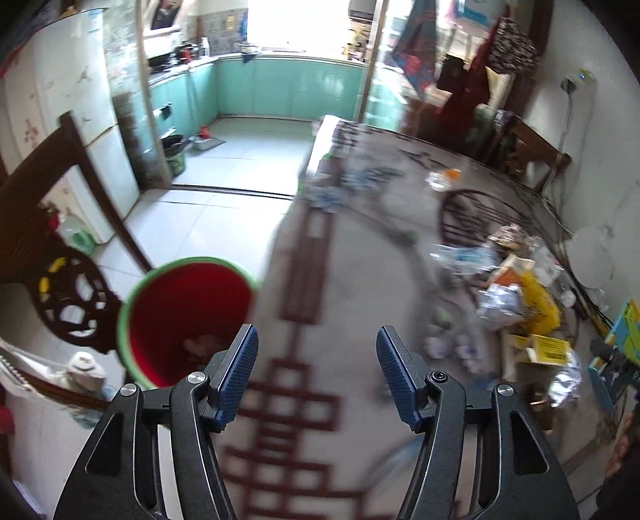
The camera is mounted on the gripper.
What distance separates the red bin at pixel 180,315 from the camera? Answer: The z-distance from the camera to the red bin at pixel 180,315 is 441 millimetres.
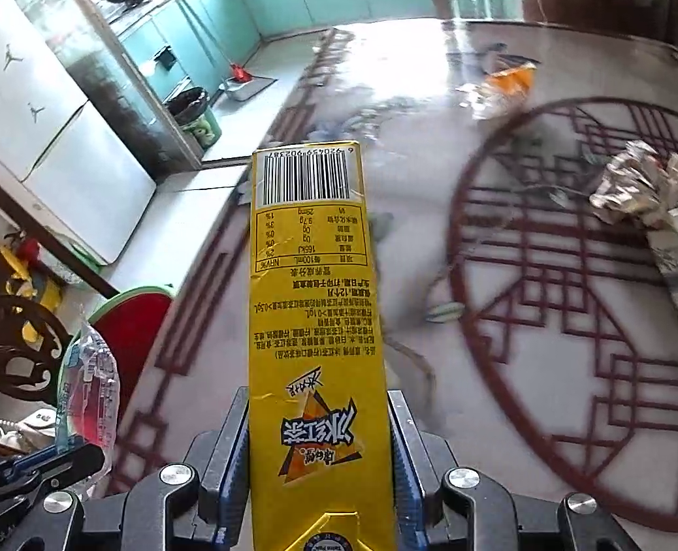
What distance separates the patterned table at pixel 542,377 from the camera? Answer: The z-distance from the camera to the patterned table at pixel 542,377 is 236 millimetres.
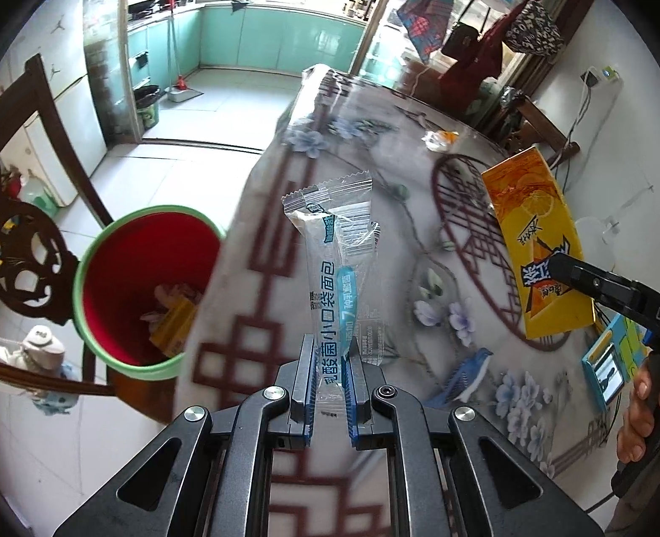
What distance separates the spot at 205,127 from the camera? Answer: The z-distance from the camera to the spot at 205,127 is 1381 millimetres.
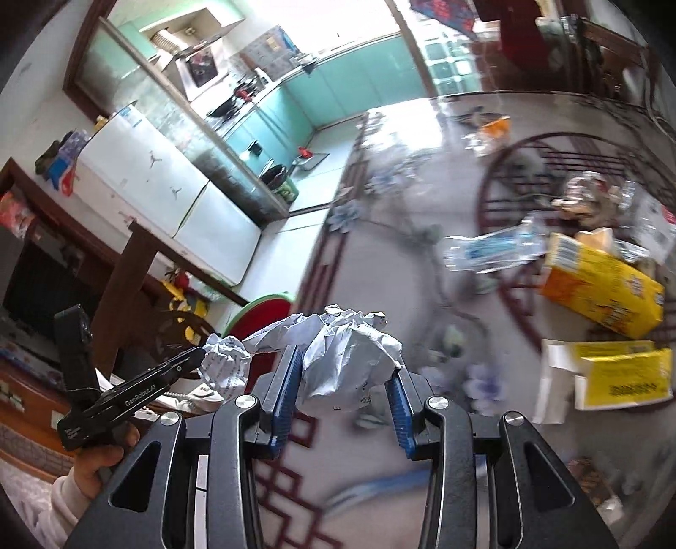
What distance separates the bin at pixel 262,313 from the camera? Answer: The z-distance from the camera to the bin at pixel 262,313 is 545 millimetres.
